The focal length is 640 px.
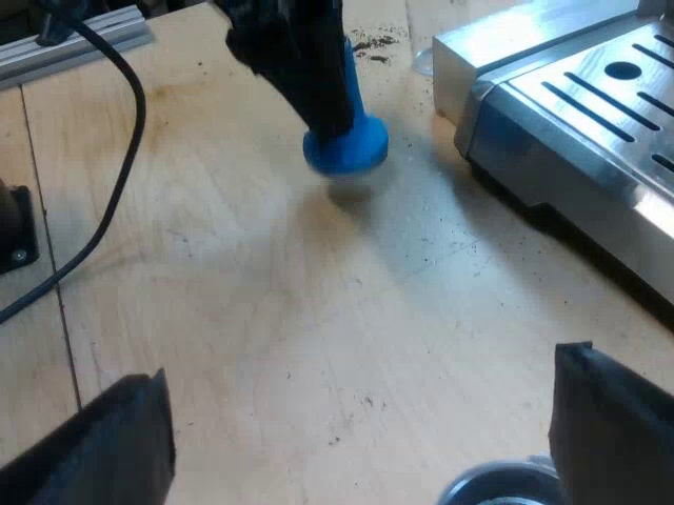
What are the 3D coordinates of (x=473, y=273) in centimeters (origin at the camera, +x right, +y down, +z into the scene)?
(6.7, 0.5, 33.8)

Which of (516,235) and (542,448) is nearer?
(542,448)

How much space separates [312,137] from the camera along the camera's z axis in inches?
14.21

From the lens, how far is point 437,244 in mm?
357

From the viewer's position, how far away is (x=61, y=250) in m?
0.394

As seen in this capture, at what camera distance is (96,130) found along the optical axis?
1.610 feet

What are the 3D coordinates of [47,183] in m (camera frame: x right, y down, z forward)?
(-0.206, -0.056, 0.448)

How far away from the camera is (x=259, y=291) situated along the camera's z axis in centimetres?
34.8

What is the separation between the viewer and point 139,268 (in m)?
0.374

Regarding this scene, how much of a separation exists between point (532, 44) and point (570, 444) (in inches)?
13.09

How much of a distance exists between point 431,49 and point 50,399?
33.0cm

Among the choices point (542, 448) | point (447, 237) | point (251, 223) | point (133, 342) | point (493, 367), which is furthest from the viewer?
point (251, 223)

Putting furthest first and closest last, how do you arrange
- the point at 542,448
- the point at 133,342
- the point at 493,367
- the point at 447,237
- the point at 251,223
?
the point at 251,223 > the point at 447,237 > the point at 133,342 > the point at 493,367 > the point at 542,448

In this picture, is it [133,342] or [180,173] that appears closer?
[133,342]

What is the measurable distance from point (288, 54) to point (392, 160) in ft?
0.521

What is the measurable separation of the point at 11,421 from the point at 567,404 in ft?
0.942

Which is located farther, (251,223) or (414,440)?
(251,223)

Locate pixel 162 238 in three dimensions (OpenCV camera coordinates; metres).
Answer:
(-0.111, -0.016, 0.391)

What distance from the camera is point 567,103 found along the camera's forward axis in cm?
33.6

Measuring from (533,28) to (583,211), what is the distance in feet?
0.483

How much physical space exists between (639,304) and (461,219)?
0.343 feet

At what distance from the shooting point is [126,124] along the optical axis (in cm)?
49.2

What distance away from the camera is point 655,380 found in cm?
28.0
